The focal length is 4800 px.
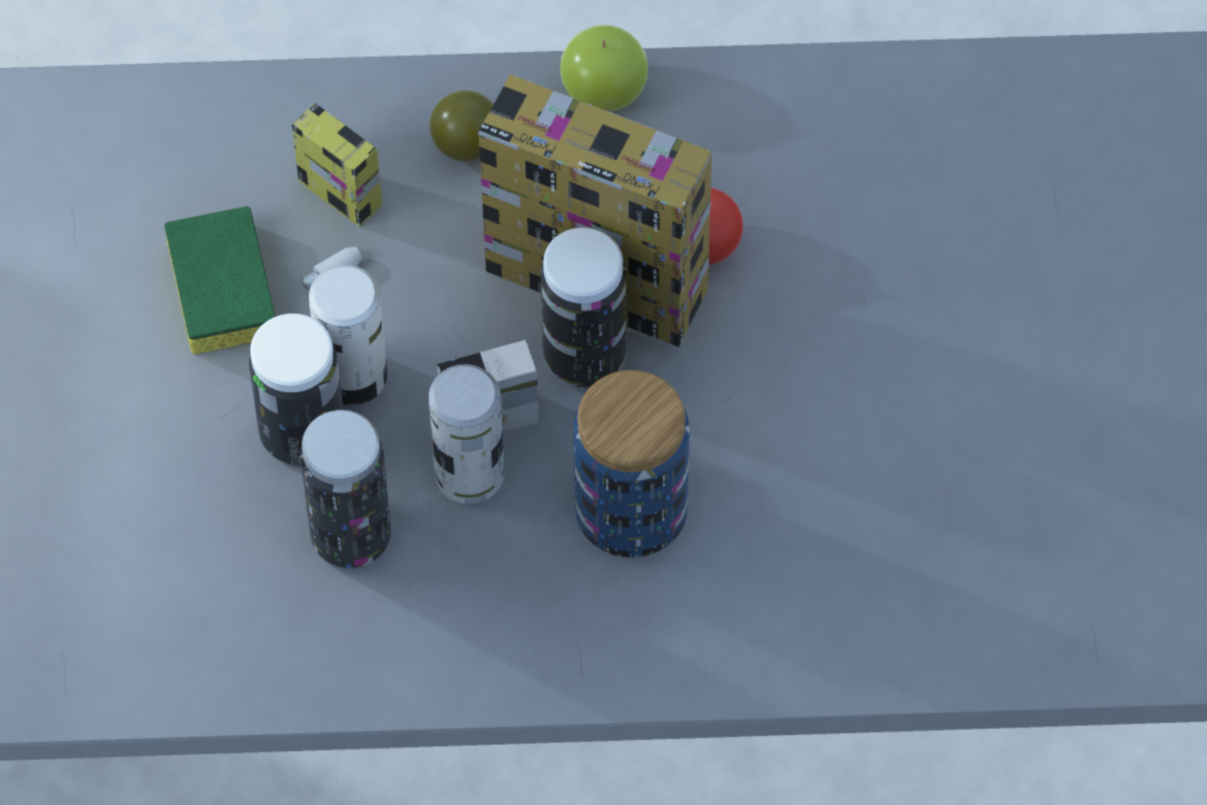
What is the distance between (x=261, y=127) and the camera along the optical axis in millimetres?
3817

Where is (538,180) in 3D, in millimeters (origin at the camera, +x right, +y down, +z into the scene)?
(-48, -166, 3591)

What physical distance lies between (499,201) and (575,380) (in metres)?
0.154

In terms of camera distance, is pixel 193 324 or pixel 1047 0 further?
pixel 1047 0

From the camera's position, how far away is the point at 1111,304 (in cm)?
373.8

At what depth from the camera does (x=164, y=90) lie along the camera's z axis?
3.834 metres

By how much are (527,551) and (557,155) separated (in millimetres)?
309

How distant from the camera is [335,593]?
11.888ft

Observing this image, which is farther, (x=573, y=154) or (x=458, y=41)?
(x=458, y=41)

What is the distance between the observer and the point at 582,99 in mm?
3789

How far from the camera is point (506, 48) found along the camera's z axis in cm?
474.0

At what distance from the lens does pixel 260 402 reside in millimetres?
3604

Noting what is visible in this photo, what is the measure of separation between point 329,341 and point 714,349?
0.324 meters

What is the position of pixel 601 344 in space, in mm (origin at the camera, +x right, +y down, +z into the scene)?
(-2, -44, 3644)

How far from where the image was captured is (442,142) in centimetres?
376.7

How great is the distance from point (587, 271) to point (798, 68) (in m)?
0.349
